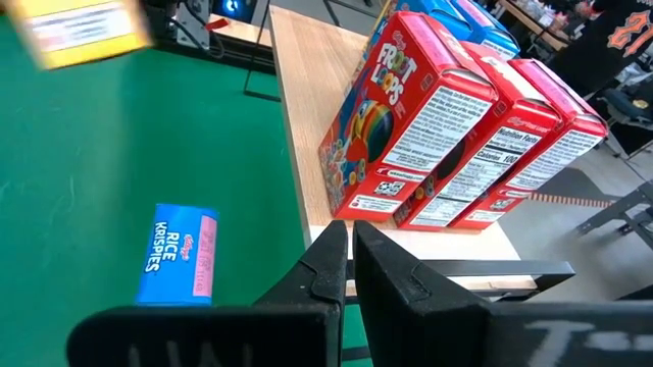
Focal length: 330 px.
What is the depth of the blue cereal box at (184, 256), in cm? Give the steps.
True span: about 3.8 cm
Edges: (147, 254), (213, 259)
Span in pixels = sqrt((213 - 147)^2 + (259 - 254)^2) = 66 px
Distance from the camera = focal length * true span / span in pixels = 330 * 3.8 / 66 = 19.0 cm
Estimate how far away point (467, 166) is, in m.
0.20
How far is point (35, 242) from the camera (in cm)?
28.3
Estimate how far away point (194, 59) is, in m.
0.55
